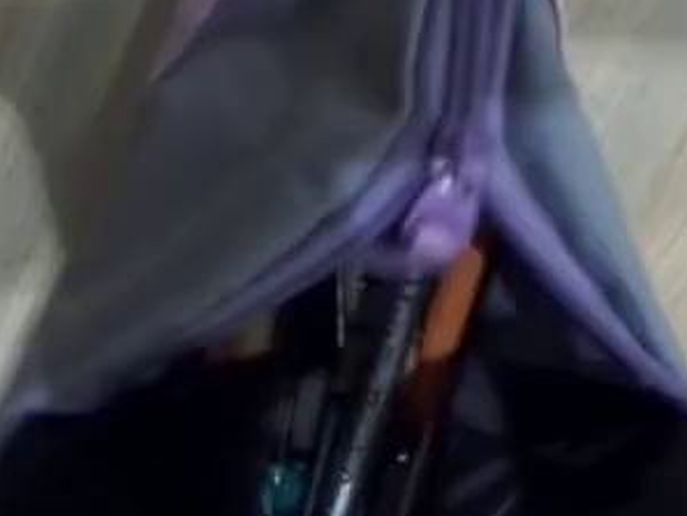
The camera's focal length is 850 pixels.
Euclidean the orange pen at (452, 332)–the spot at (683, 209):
0.11 metres
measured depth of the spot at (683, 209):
0.25 metres
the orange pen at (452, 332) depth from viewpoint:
0.18 metres
